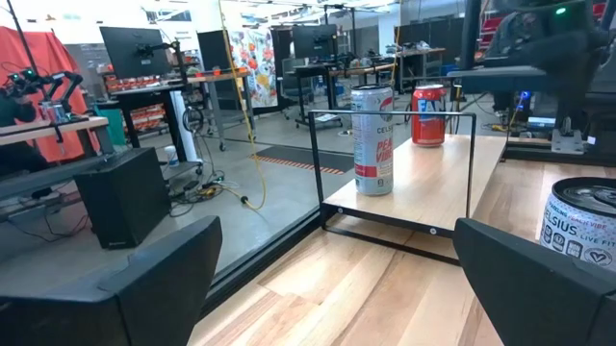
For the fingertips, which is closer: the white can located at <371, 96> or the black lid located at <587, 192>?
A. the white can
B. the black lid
B.
